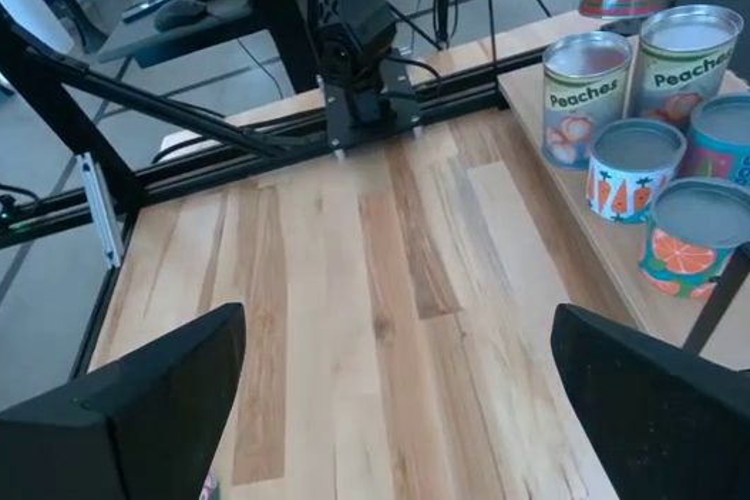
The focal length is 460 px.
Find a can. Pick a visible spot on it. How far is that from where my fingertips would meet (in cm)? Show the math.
Where the fingertips would meet: pixel (402, 325), depth ≈ 10.9 cm
Can: pixel (587, 59), depth ≈ 37.8 cm
Forward = object depth − fingertip depth = 37.8 − 10.9 = 26.9 cm
Right of the fingertips ≈ 17.8 cm
Down from the fingertips ≈ -17.3 cm
Total distance = √(forward² + right² + down²) = √(26.9² + 17.8² + (-17.3)²) = 36.6 cm
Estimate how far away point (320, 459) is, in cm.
37.0
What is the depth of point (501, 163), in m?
0.531
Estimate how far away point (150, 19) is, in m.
1.022
